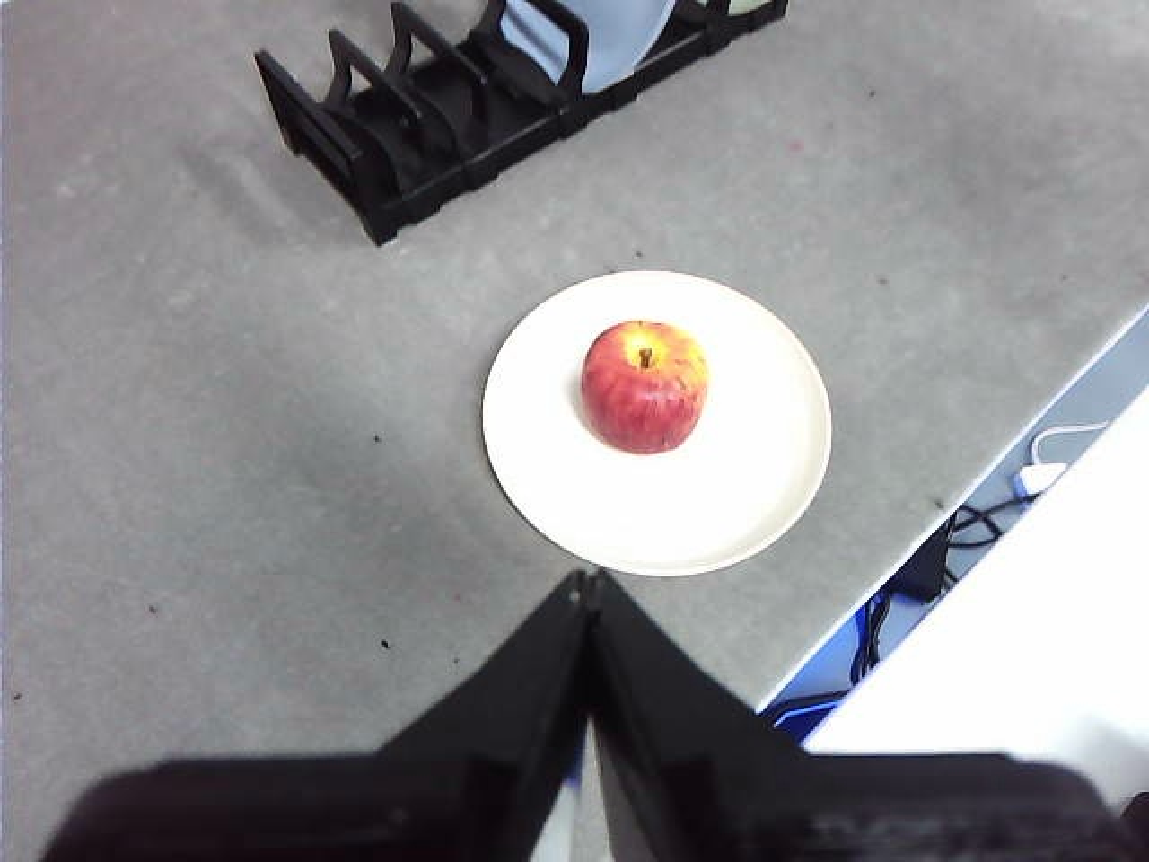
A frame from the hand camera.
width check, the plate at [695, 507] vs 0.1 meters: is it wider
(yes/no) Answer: Yes.
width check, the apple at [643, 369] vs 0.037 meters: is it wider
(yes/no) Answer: Yes.
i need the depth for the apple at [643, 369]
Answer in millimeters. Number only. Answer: 445
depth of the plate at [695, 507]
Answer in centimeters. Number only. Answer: 46.2
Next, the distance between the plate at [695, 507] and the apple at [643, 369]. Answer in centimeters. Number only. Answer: 8.5
